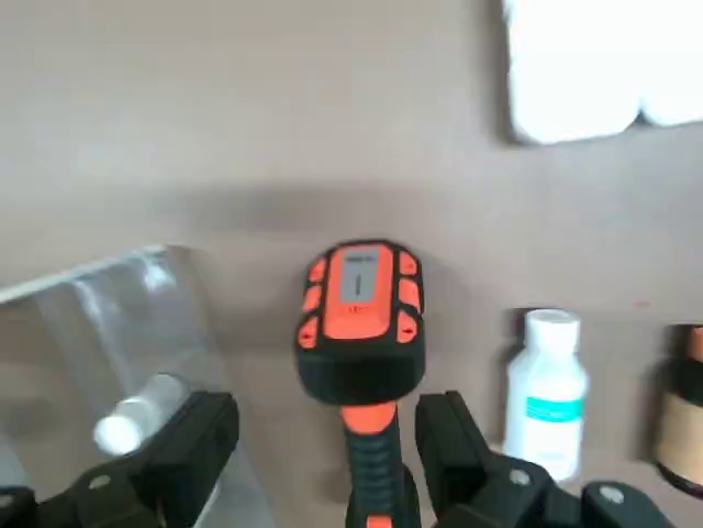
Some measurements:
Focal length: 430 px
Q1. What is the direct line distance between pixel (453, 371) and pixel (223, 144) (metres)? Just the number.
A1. 0.185

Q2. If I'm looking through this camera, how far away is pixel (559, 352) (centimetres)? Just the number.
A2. 21.6

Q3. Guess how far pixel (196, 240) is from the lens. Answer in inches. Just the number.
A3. 9.7

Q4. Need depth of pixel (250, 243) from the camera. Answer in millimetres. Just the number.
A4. 244

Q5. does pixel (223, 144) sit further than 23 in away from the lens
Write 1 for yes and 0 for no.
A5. 0

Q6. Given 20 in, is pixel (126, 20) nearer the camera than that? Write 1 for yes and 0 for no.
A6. 1

